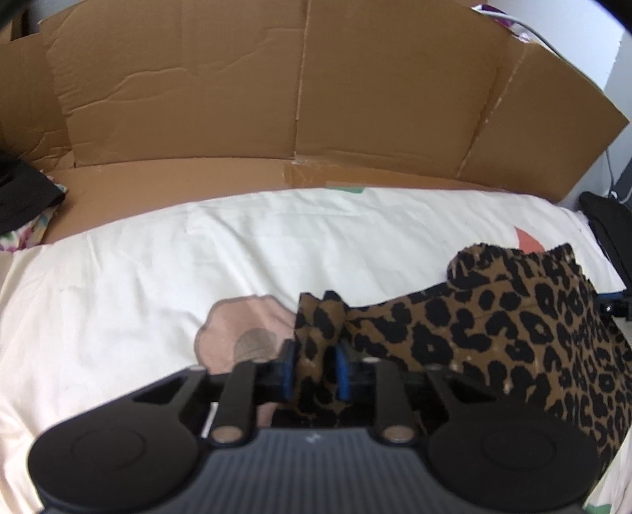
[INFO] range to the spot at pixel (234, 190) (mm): 258
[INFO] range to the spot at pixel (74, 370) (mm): 131
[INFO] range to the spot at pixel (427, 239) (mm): 237
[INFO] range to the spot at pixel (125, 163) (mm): 271
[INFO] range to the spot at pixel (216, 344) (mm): 161
